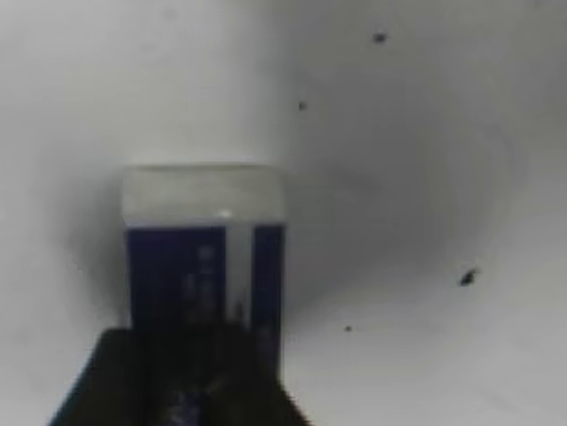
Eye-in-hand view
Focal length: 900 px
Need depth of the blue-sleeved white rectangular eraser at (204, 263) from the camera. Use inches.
approx. 4.3in
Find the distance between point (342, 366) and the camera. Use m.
approx. 0.132m
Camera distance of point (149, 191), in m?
approx. 0.107m
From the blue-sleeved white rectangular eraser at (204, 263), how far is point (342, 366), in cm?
approx. 3.3cm
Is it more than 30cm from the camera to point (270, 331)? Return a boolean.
false
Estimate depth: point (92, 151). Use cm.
approx. 10.6cm
